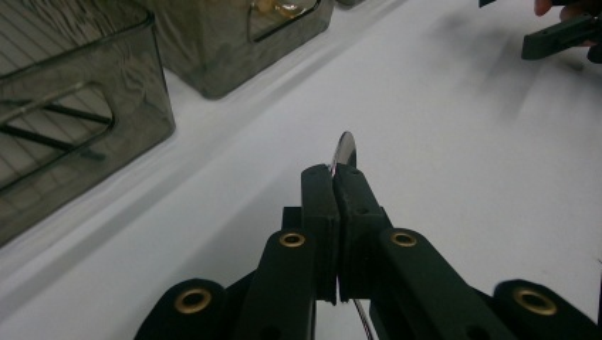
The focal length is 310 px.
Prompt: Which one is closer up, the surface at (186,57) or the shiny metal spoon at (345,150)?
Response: The shiny metal spoon at (345,150)

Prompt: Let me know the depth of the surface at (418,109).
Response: 24.8 centimeters

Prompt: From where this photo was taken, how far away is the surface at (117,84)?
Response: 14.0 centimeters

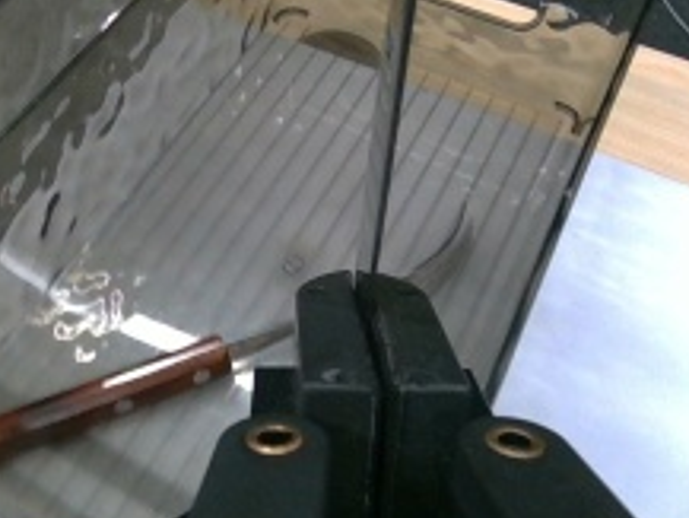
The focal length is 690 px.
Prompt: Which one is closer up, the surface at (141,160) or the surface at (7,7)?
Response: The surface at (7,7)

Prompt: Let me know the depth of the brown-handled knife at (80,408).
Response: 21.7 centimeters

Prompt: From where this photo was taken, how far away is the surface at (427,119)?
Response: 29.9 centimeters

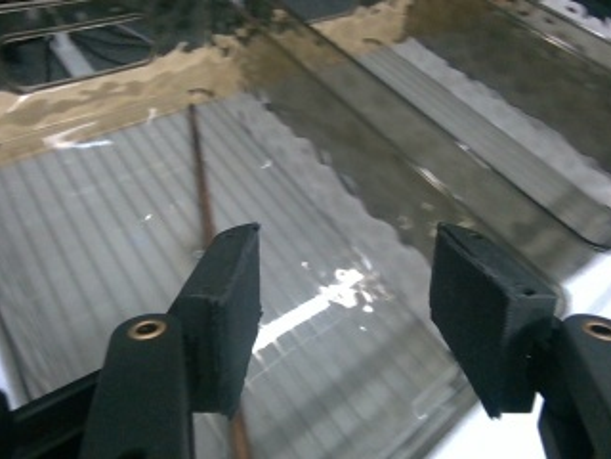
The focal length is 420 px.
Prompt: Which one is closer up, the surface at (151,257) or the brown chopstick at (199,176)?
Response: The surface at (151,257)

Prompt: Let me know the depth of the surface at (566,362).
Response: 6.3 centimeters

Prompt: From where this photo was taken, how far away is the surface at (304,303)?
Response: 20.9 centimeters

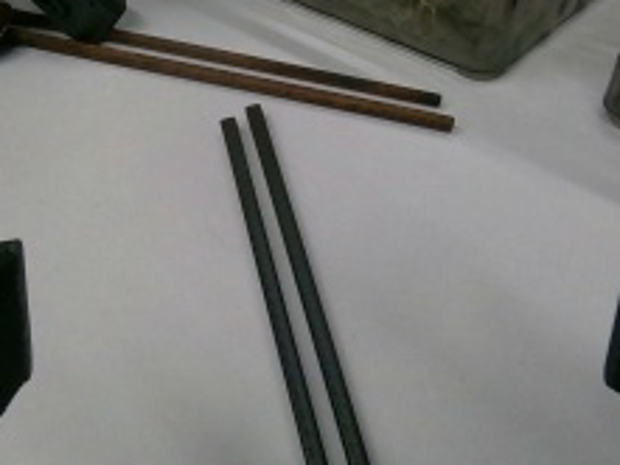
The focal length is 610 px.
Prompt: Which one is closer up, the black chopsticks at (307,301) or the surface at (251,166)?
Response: The black chopsticks at (307,301)

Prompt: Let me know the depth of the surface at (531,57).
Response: 24.0 centimeters

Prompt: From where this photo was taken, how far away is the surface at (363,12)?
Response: 25.4 centimeters

